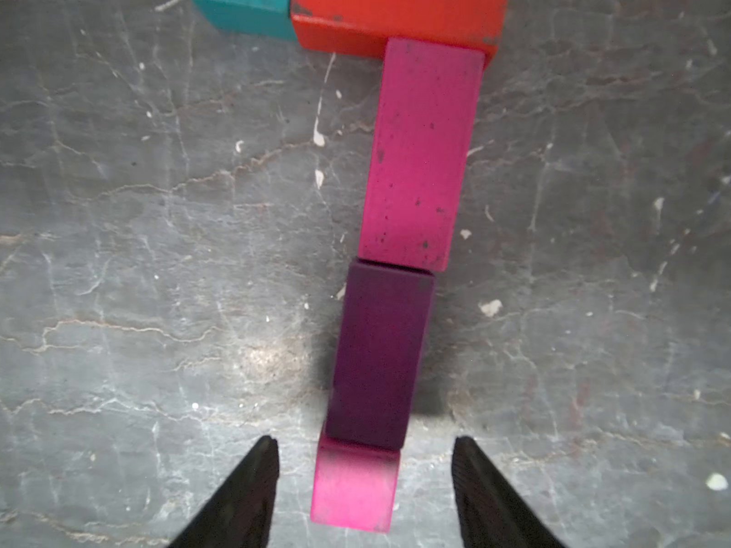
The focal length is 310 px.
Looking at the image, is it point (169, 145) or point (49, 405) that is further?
point (49, 405)

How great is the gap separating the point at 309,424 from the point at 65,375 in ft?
0.34

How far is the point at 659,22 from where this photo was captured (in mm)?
95

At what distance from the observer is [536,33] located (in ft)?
0.32

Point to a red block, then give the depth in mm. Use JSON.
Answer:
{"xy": [398, 24], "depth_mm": 85}

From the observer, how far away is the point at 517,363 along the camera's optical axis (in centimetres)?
11.6

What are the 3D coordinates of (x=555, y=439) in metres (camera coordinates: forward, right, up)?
(0.120, 0.075, -0.061)

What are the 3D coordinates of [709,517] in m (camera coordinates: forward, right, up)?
(0.121, 0.138, -0.091)

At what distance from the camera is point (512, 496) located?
0.07m

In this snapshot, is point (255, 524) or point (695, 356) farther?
point (695, 356)

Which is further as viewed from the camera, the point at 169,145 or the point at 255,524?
the point at 169,145

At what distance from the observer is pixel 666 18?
0.310 feet

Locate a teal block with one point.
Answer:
(245, 17)

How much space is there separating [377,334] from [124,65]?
12.1 cm

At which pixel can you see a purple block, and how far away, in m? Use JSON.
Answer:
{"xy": [382, 360], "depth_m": 0.103}

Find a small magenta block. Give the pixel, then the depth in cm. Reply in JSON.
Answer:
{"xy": [356, 488], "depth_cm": 10.8}

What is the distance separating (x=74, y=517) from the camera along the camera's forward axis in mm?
139

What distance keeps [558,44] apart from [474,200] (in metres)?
0.05

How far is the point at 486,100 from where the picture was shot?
3.99 inches

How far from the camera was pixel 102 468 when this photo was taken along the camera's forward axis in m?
0.13

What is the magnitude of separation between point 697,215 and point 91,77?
0.21m

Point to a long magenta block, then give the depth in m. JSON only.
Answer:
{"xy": [421, 152], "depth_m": 0.091}
